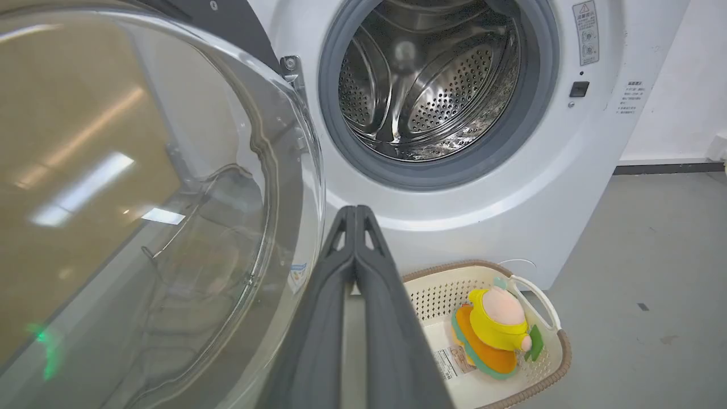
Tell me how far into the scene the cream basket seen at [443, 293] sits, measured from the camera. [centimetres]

approximately 58.3 cm

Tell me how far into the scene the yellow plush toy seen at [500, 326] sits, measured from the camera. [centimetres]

approximately 47.0 cm

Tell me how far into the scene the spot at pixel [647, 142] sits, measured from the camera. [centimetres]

approximately 94.7 cm

